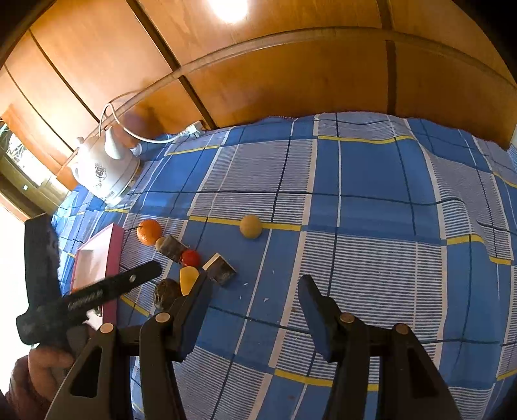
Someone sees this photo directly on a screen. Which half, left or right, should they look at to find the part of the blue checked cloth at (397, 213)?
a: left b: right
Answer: b: right
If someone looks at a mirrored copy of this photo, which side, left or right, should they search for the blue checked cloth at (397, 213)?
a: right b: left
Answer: b: left
